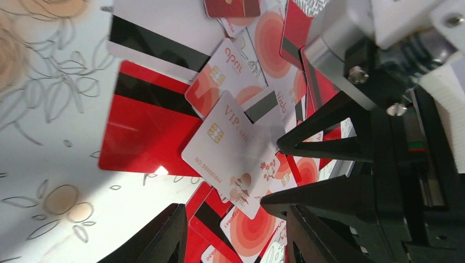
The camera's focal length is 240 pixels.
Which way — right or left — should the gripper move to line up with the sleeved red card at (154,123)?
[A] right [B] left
[B] left
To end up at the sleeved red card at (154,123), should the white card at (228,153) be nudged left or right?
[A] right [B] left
[B] left
